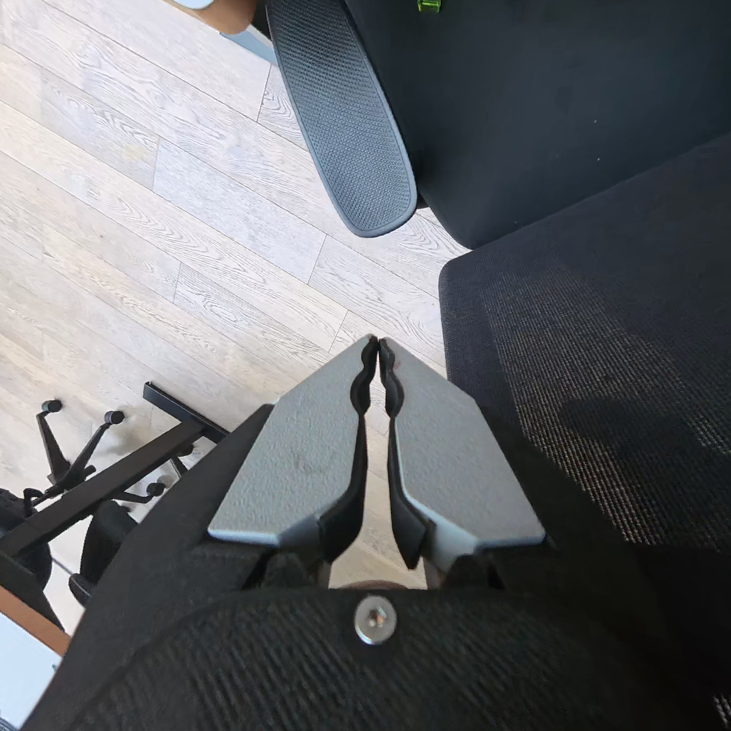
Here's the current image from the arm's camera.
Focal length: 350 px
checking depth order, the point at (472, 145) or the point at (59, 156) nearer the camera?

the point at (472, 145)

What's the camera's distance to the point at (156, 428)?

63.3 in

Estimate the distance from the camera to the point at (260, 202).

42.5 in

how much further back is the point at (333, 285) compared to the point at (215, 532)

40.5 in

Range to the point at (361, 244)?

40.2 in

